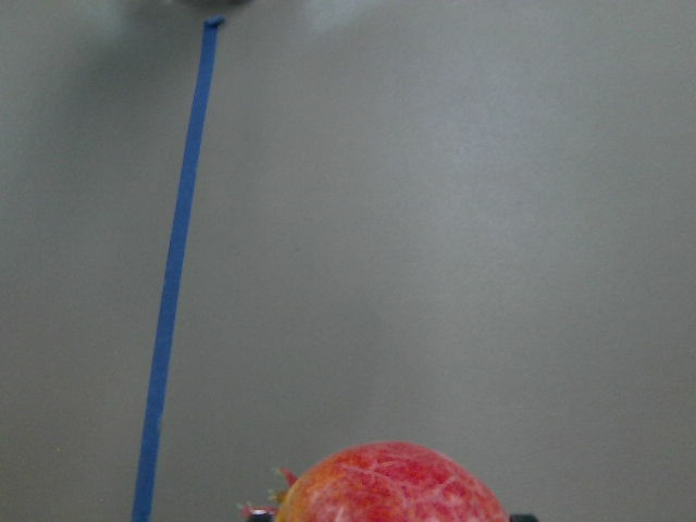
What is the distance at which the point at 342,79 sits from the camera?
0.346 m

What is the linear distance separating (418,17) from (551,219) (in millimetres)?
174

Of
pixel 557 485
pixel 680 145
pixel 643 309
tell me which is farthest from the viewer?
pixel 680 145

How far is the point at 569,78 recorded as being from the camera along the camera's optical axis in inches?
13.57

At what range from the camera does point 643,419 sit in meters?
0.279

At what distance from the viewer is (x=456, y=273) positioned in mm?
305

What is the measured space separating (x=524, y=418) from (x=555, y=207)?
0.131 metres

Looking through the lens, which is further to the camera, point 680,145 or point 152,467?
point 680,145

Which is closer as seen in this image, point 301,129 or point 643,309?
point 643,309

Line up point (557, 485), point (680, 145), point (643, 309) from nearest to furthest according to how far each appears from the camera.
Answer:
point (557, 485) < point (643, 309) < point (680, 145)

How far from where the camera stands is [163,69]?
350 mm

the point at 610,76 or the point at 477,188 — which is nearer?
the point at 477,188

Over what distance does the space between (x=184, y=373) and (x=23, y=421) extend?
93 mm

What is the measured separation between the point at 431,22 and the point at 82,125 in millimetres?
253

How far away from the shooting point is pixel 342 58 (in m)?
0.351

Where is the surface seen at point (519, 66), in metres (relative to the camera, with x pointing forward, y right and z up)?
(0.348, 0.119, 0.134)

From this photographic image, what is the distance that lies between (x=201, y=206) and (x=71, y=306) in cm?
9.8

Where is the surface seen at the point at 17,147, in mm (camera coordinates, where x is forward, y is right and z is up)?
(334, -221, 75)

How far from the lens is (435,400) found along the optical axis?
283 millimetres

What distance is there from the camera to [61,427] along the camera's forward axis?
0.924 feet

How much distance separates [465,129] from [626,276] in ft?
0.445

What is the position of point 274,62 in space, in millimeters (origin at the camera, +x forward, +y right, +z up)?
(350, -51, 138)

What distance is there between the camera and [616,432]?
277 mm
